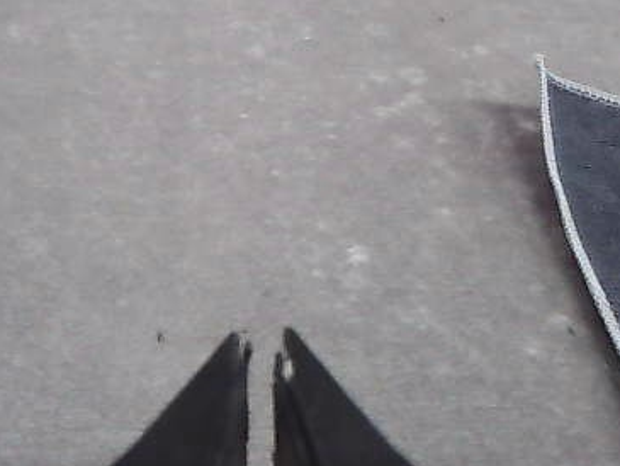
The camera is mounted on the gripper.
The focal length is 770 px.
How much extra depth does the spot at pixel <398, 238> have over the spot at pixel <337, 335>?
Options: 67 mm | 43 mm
43 mm
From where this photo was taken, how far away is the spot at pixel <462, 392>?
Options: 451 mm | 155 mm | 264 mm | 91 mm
264 mm
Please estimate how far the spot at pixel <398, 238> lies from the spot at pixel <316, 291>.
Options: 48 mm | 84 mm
48 mm
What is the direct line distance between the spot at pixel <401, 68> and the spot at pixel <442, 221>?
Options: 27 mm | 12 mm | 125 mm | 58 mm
125 mm
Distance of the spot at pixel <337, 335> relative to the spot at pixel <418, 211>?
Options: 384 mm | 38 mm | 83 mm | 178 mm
83 mm
